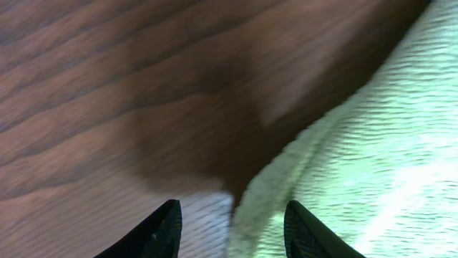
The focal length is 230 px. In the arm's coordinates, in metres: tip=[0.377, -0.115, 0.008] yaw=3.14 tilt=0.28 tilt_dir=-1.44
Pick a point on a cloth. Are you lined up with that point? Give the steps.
Cloth: at (366, 168)
Spot straight below the gripper: (230, 191)
Offset right in the picture ~ 0.055 m
Offset up in the picture ~ 0.019 m
Picture right, in the arm's axes = (cos(yaw), sin(yaw)) = (cos(3.14), sin(3.14)) = (-1.000, 0.002)
Picture up, in the arm's axes = (-sin(yaw), cos(yaw)) = (-0.002, -1.000)
Move = offset right * picture right + offset up * picture up = 0.055 * (-1.000, 0.002) + 0.019 * (-0.002, -1.000) = (-0.055, -0.019) m
New position = tip + move = (0.377, -0.115) + (-0.055, -0.019) = (0.322, -0.134) m
Distance to move = sqrt((-0.055)**2 + (-0.019)**2) = 0.058 m
Lined up (within 0.02 m)? 0.058 >= 0.02, so no
